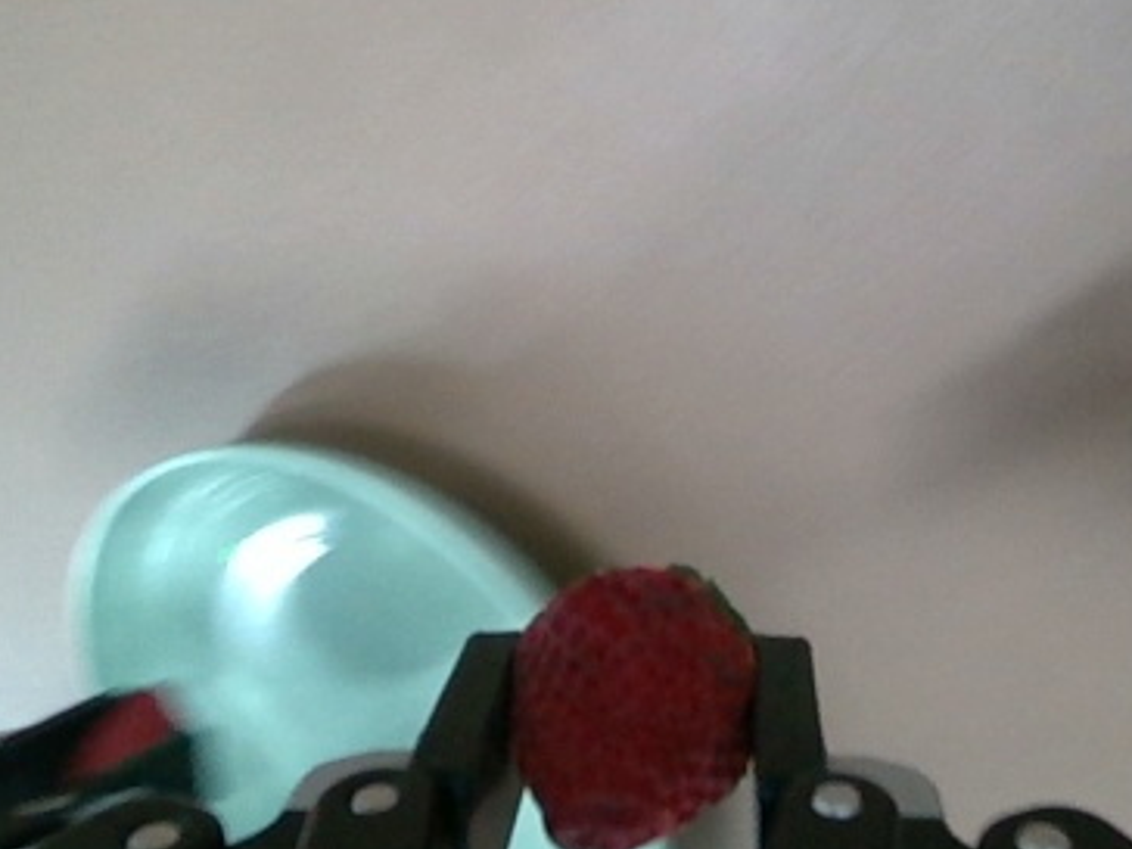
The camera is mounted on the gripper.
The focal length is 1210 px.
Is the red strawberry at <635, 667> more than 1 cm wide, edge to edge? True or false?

True

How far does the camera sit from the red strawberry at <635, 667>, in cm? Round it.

14 cm.

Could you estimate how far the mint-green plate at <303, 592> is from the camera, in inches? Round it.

The depth is 13 in.

